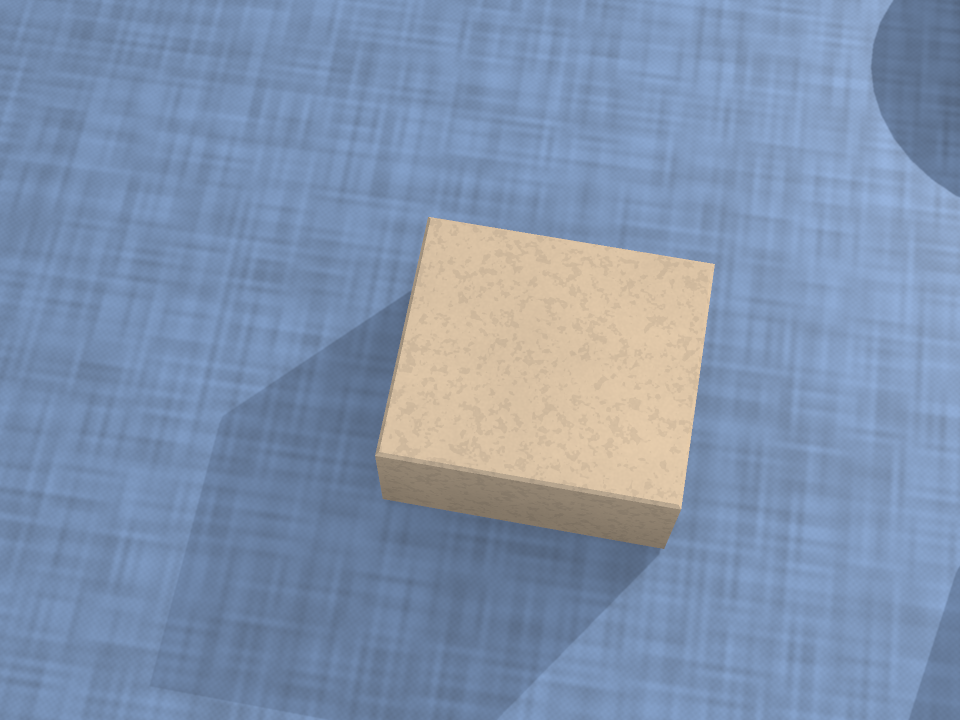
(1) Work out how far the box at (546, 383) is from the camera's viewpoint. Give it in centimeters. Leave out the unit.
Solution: 34.6
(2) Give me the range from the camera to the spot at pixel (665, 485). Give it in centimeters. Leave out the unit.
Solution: 33.7
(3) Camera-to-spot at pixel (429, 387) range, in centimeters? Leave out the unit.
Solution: 34.6
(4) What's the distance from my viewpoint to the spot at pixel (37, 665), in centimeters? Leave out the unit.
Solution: 35.5
